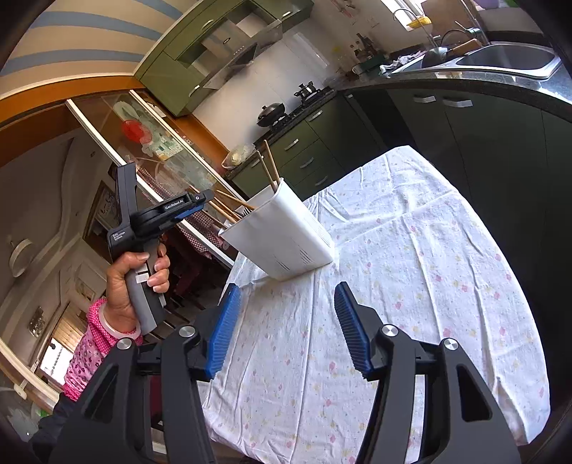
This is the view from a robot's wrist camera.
(1) Estimate the camera's range to the spot at pixel (x=373, y=270). In meters, please.
Solution: 0.303
(2) So how far is the spot at pixel (x=301, y=414) from the spot at pixel (x=434, y=223)? In meters, please.
Solution: 0.319
(3) What's the z-distance of the spot at pixel (x=434, y=223) from the camera? In meters, please.
Solution: 0.268
(4) Guess how far the spot at pixel (x=325, y=194) is from the lens. In meters, please.
Solution: 0.567
(5) Tell me the distance from the viewpoint to the spot at pixel (x=241, y=186). In meters, please.
Solution: 2.033
(6) Tell me the distance from the viewpoint to the spot at pixel (x=288, y=233). In meters, please.
Solution: 0.344
(7) which one closer to camera, the spot at pixel (x=237, y=394) or the spot at pixel (x=301, y=414)?
Solution: spot at pixel (x=301, y=414)
